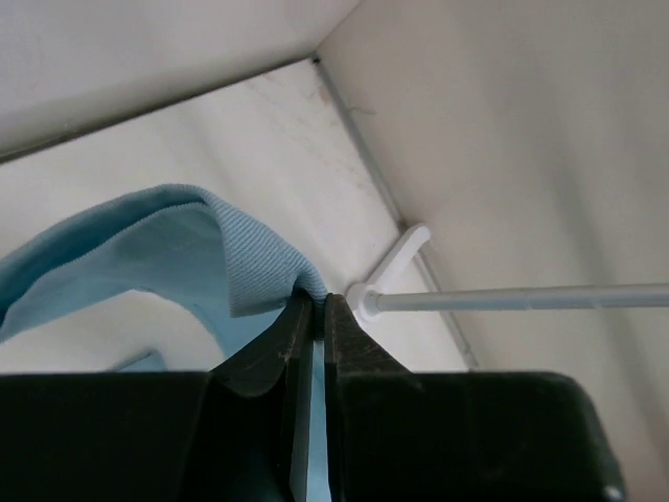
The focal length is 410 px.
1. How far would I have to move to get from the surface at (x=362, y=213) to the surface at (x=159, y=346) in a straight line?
0.353 metres.
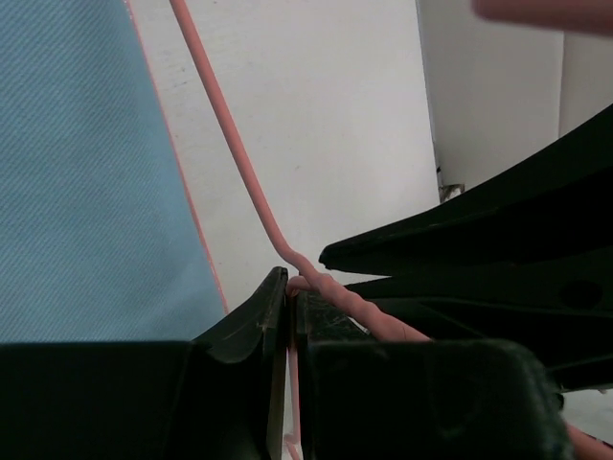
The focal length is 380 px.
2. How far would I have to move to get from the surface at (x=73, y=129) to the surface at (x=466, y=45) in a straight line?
0.507 metres.
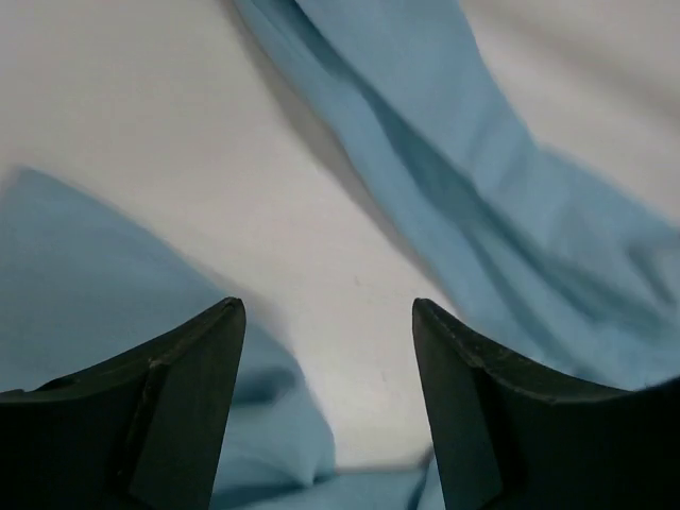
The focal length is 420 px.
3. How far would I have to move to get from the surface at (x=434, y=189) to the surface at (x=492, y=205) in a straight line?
0.047 metres.
